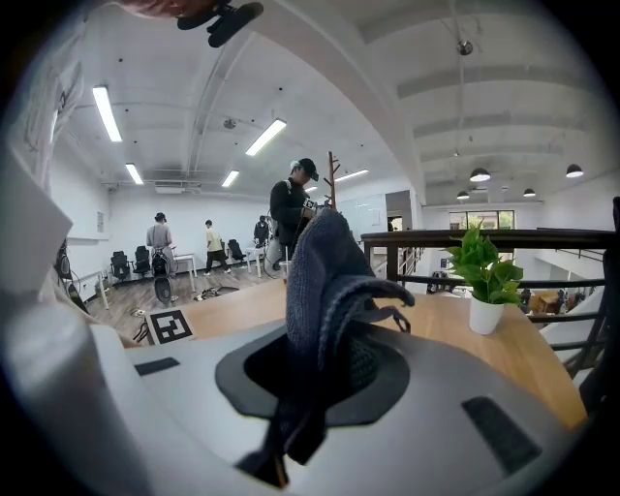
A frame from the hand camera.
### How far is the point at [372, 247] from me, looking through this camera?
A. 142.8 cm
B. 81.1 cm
B

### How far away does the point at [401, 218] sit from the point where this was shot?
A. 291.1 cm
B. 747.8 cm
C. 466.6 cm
C

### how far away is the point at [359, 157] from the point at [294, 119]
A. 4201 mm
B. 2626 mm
B

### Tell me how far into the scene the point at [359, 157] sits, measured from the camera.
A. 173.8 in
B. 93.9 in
A

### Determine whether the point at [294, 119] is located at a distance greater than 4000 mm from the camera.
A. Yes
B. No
B

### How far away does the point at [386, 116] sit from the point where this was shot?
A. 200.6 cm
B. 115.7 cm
B

